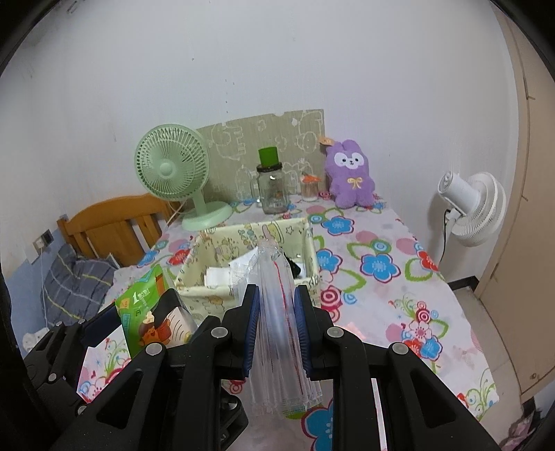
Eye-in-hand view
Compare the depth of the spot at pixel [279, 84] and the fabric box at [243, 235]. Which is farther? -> The spot at pixel [279, 84].
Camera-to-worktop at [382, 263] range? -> 37.4 centimeters.
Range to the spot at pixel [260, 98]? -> 55.8 centimeters.
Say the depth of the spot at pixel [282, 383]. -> 9.0 centimeters.
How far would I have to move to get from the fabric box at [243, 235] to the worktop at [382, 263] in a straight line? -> 26.8 centimeters.
